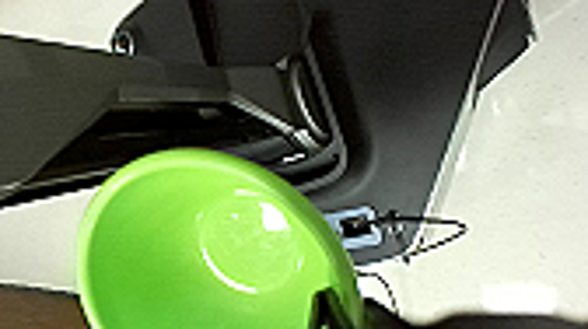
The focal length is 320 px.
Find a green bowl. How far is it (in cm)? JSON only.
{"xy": [211, 246], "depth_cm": 17.5}
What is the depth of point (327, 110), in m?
0.389
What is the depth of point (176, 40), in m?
0.560
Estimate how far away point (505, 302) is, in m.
0.682
